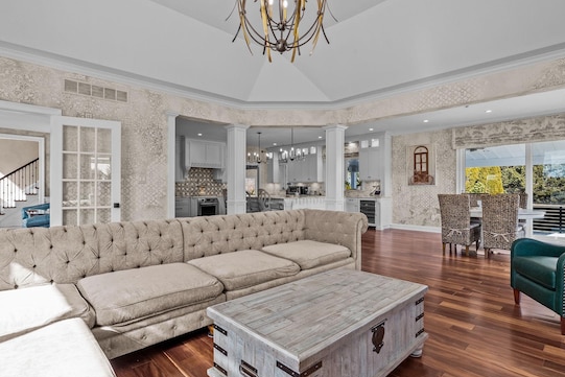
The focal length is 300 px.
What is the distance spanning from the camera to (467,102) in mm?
4112

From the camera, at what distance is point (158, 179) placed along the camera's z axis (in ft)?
15.1

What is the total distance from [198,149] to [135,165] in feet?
15.3

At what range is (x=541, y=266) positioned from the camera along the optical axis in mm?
2545

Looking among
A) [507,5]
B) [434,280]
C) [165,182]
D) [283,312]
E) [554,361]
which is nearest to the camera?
[283,312]

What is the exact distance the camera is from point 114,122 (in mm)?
4016

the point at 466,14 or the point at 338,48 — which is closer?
the point at 466,14

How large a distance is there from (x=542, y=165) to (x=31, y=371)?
865 cm

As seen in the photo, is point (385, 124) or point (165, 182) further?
point (385, 124)

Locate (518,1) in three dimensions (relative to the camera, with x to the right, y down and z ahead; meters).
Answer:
(2.39, -1.89, 2.98)

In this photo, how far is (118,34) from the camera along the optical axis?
11.9 feet

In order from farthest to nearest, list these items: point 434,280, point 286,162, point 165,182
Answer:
point 286,162 > point 165,182 > point 434,280

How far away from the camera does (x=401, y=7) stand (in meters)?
3.40

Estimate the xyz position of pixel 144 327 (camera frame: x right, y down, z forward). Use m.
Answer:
(-0.90, 0.91, 1.94)

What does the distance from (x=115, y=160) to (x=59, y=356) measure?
333 cm

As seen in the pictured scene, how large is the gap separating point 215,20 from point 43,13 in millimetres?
1825

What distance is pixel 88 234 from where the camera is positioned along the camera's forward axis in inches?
93.4

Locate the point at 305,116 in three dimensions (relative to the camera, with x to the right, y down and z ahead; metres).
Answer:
(0.44, -1.38, 5.66)

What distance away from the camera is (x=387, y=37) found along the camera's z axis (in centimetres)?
381

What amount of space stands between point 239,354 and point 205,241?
1578 mm

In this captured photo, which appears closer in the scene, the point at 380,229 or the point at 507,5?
the point at 507,5

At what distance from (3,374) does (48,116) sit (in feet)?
12.4

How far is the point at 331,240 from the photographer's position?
361cm
